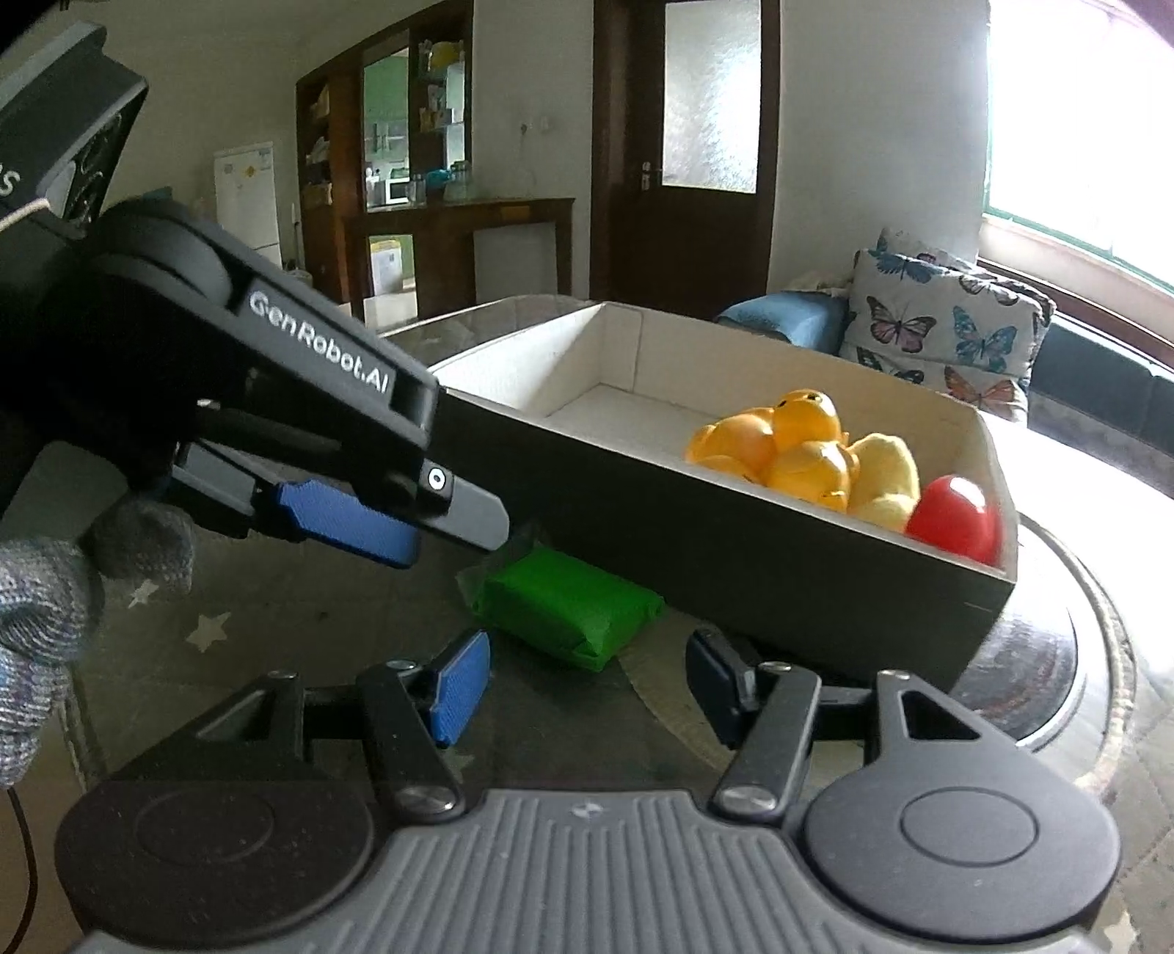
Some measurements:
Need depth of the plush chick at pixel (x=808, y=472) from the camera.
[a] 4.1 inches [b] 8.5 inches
b
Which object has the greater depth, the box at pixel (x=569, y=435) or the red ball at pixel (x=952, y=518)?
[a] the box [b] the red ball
a
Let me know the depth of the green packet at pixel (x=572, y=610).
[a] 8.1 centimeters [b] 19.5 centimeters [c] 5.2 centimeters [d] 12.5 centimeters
b
